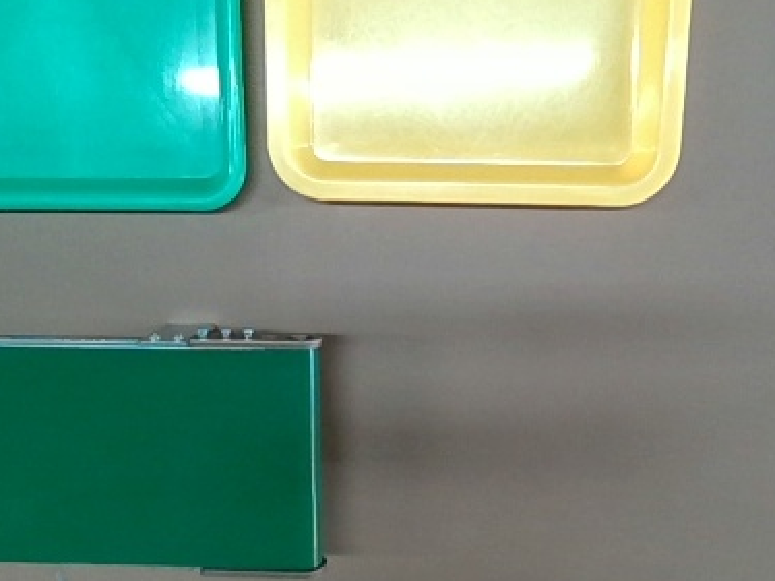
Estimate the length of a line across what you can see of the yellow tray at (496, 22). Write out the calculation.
Physical size ≈ 26.8 cm
Opposite edges: (265, 22), (687, 22)
Apparent size = 687 - 265 = 422 px
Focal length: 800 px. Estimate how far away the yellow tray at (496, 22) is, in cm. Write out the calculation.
Distance = focal length · physical size / apparent size = 800 · 26.8 / 422 = 50.8 cm
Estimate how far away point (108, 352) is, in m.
0.502
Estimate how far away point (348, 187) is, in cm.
52.5
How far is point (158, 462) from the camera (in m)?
0.517
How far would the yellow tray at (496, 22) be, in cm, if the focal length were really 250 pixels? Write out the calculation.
Distance = focal length · physical size / apparent size = 250 · 26.8 / 422 = 15.9 cm
